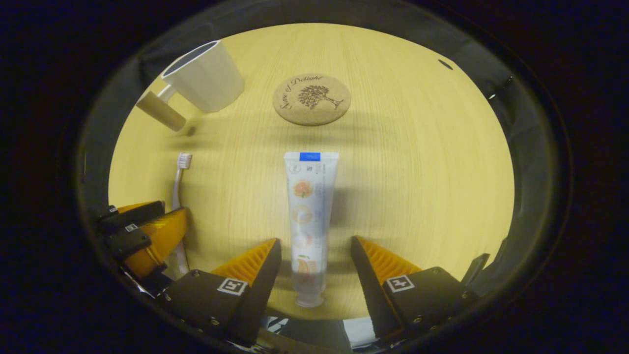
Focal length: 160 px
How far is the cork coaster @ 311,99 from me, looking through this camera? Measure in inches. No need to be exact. It's roughly 6 in from the lens.
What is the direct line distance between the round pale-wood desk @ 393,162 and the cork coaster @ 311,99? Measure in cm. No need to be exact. Approximately 12 cm.
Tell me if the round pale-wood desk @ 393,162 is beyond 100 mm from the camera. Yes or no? yes
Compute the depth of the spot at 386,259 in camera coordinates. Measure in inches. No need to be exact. It's 4 in away.
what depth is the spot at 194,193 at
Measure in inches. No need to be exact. About 6 in.
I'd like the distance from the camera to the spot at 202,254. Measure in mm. Around 149 mm.
